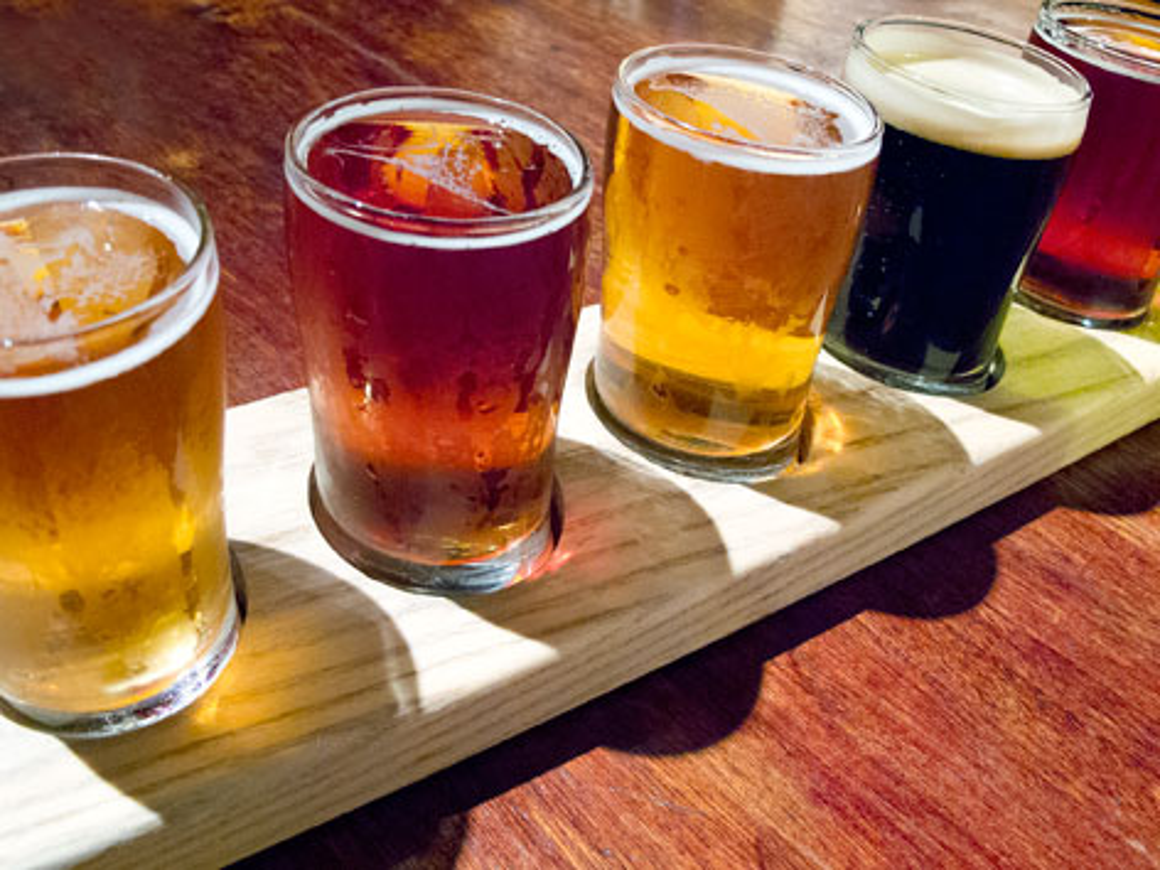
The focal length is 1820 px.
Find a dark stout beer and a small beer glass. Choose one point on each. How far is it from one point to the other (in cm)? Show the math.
Dark stout beer: pixel (949, 197), depth ≈ 45.2 cm
Small beer glass: pixel (438, 325), depth ≈ 36.3 cm
Difference across the image ≈ 12.6 cm
Depth difference = 45.2 − 36.3 = 8.9 cm
Distance = √(difference across the image² + depth difference²) = √(12.6² + 8.9²) = 15.4 cm
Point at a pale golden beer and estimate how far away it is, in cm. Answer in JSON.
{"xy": [723, 249], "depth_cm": 41.5}
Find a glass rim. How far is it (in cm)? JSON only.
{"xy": [426, 219], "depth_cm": 35.0}
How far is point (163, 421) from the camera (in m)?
0.333
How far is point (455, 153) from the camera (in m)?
0.383
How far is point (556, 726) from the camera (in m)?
0.393
